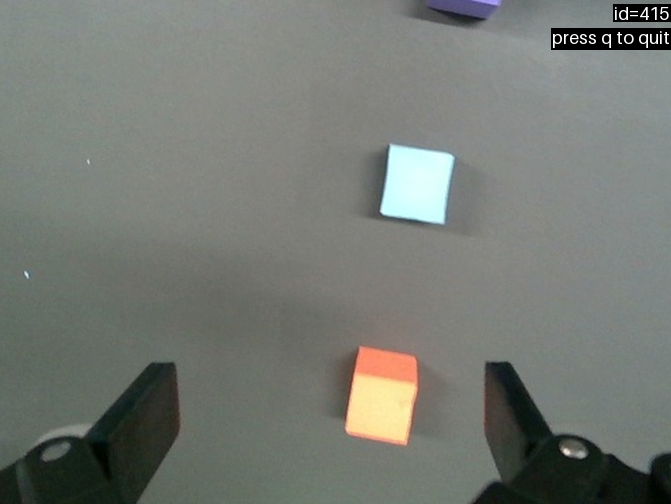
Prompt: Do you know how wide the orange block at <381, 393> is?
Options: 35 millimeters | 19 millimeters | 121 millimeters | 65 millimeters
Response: 65 millimeters

